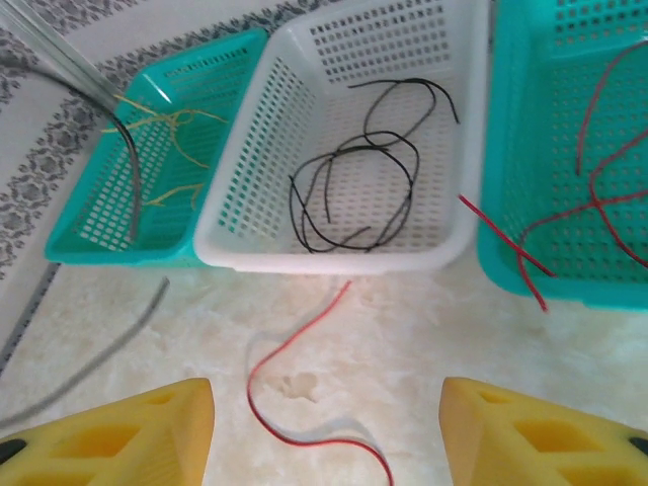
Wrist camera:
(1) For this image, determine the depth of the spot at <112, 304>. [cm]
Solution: 56.7 centimeters
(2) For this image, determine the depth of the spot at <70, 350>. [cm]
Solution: 56.1 centimeters
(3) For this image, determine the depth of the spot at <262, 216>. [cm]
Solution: 45.8 centimeters
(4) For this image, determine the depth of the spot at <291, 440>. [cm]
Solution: 36.9 centimeters
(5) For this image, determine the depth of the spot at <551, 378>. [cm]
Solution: 30.6 centimeters
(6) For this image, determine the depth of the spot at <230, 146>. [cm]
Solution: 44.0 centimeters
